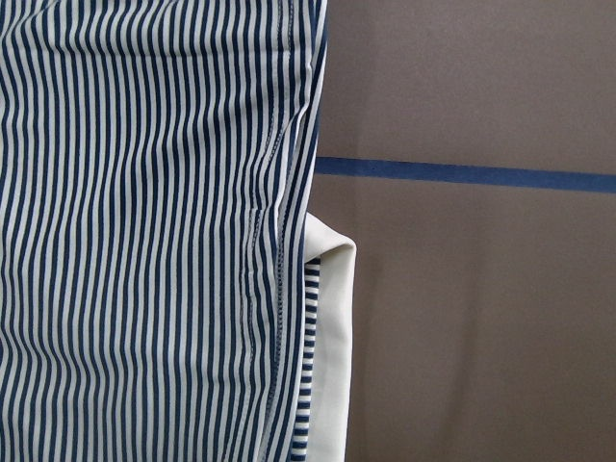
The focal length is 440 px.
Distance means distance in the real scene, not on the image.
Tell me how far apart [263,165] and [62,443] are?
7.72 inches

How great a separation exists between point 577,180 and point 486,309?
86 mm

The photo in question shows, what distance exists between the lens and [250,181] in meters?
0.24

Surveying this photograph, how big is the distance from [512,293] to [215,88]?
200 mm

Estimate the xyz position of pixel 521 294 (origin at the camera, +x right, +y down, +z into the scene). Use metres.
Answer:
(0.116, 0.035, 0.243)

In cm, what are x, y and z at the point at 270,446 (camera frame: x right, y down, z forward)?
(-2.0, 11.4, 23.5)

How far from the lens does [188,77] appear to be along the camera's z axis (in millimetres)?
252

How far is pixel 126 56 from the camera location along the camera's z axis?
25.5cm

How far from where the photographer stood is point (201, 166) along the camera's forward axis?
0.25 meters

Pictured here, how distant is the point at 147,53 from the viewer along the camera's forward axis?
0.830ft

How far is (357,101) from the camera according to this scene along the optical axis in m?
0.25

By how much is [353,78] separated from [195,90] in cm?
9.0

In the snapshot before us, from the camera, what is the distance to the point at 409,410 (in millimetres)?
245

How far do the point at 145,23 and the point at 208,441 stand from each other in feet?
0.78

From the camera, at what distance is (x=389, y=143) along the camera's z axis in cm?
25.0

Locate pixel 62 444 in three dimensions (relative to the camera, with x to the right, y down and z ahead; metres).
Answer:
(-0.141, 0.123, 0.254)

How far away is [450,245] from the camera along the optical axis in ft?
0.81

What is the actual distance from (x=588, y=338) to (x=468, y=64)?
164mm
